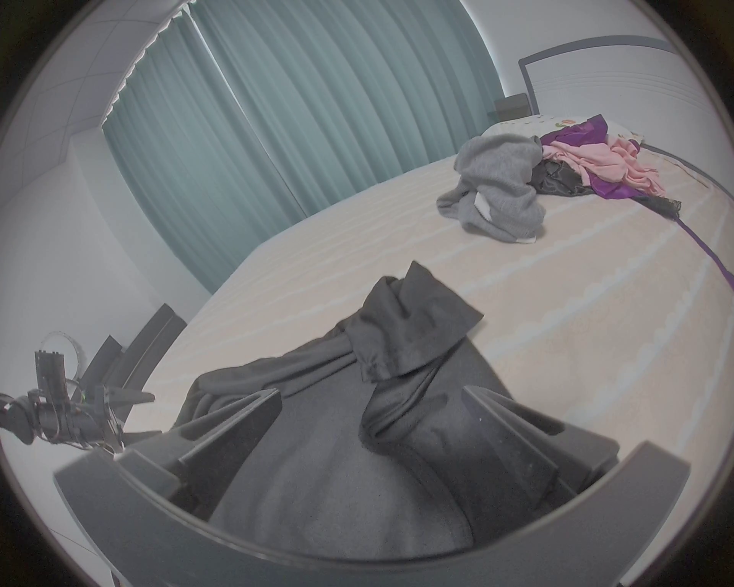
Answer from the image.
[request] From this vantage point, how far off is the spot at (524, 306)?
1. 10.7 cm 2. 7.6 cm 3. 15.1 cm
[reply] 3
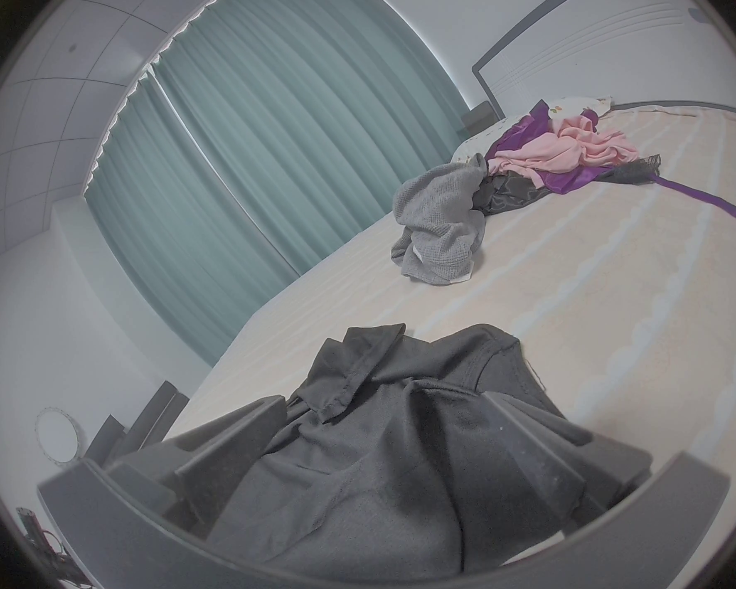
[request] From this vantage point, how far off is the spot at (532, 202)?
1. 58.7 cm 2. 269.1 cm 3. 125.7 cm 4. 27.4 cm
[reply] 4
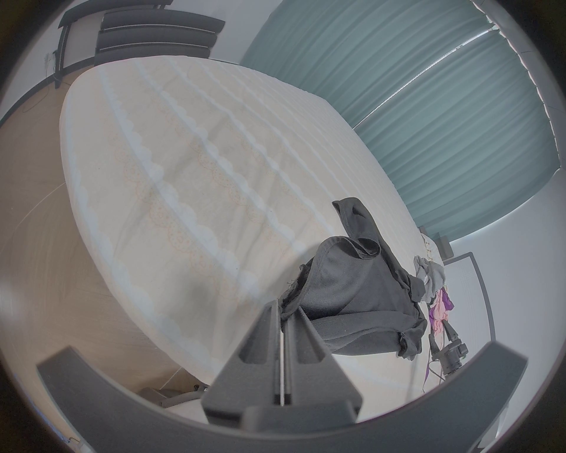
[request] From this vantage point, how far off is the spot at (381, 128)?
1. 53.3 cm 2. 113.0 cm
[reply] 2
